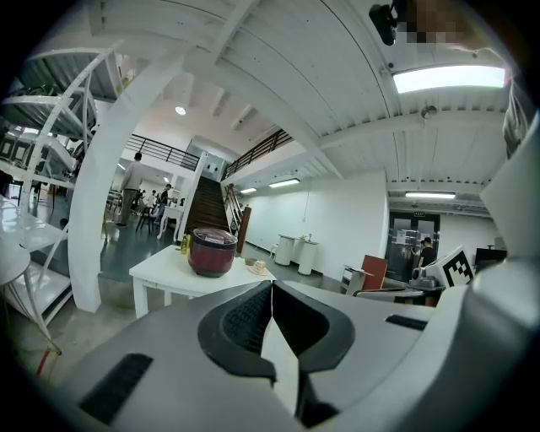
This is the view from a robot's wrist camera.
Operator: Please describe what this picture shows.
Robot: A gripper faces a white table holding a dark red rice cooker in a spacious, white-walled indoor workspace with a staircase and several people in the background.
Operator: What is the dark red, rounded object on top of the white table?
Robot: A rice cooker
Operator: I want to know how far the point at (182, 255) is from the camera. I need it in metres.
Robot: The photo places the point at (182, 255) at a depth of 0.79 meters.
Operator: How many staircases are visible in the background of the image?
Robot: One staircase
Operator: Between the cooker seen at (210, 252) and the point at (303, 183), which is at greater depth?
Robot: Seen from the camera, of the cooker seen at (210, 252) and the point at (303, 183) the further one is the point at (303, 183).
